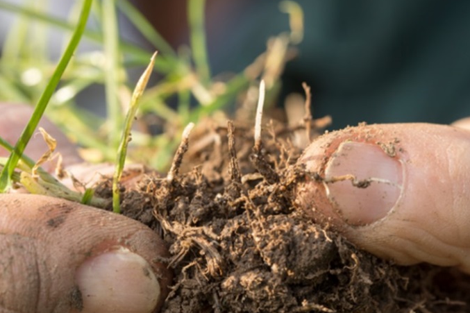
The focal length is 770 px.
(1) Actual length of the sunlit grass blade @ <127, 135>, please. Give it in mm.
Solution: Somewhere around 28 mm.
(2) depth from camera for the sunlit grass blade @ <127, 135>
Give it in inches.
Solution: Somewhere near 5.2 in.
